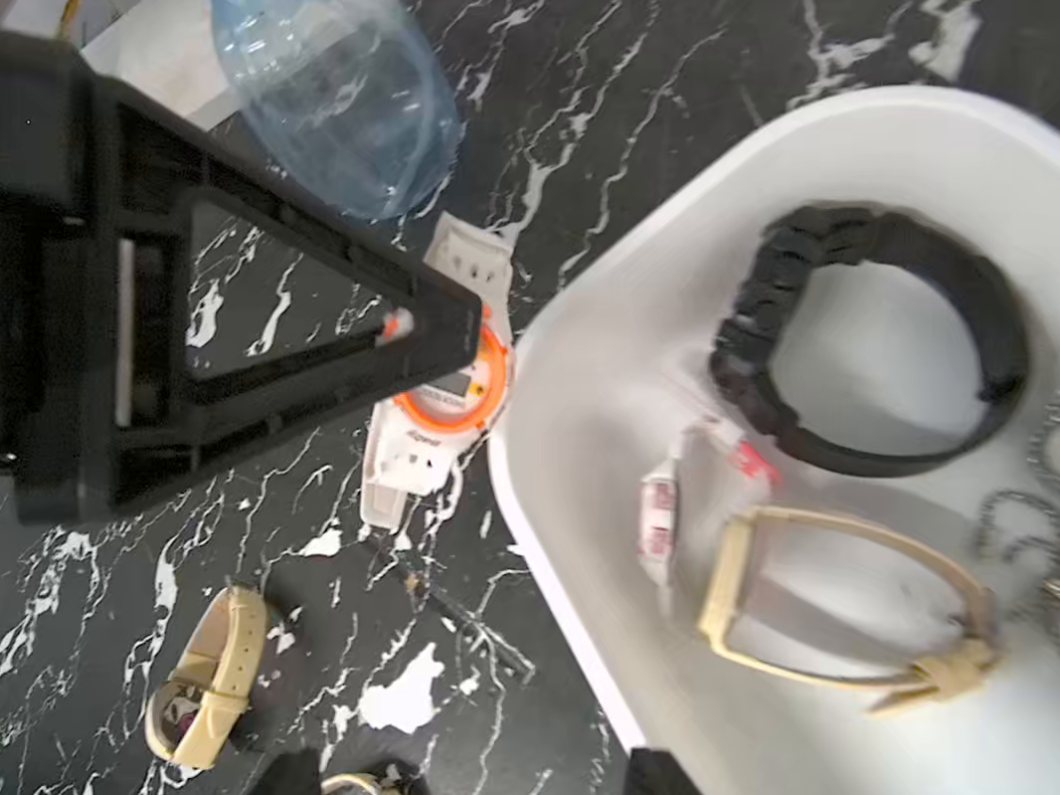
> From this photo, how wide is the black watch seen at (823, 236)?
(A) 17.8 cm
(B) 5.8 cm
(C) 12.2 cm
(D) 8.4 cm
(D)
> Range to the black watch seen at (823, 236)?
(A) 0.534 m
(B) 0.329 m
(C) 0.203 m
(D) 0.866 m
(C)
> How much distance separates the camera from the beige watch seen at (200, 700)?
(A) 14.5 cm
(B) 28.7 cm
(B)
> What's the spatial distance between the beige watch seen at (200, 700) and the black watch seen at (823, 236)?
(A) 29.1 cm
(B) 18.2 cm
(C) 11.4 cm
(A)
